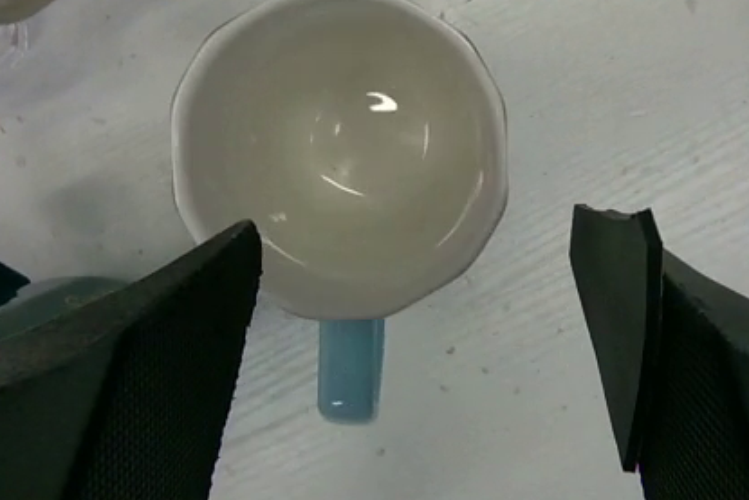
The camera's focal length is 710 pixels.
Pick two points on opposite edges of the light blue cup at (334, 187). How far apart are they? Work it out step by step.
Real size ≈ 8.3 cm
Edge pixels: (177, 87), (463, 270)
Size in pixels = √((463 - 177)² + (270 - 87)²) = 340 px
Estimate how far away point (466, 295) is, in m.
0.286
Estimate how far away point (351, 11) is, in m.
0.172
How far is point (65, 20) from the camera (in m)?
0.274
